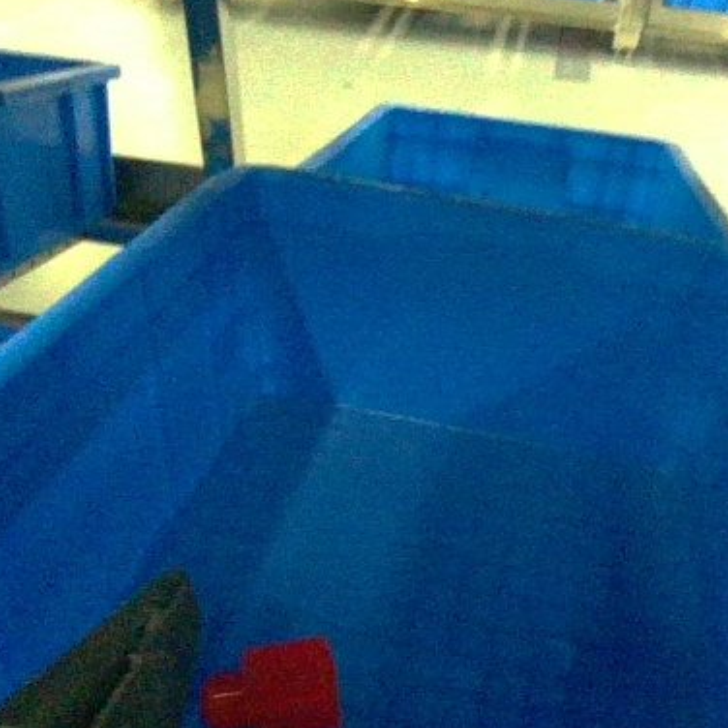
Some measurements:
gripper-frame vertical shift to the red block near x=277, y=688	down 0.20 m
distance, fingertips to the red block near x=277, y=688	0.27 m
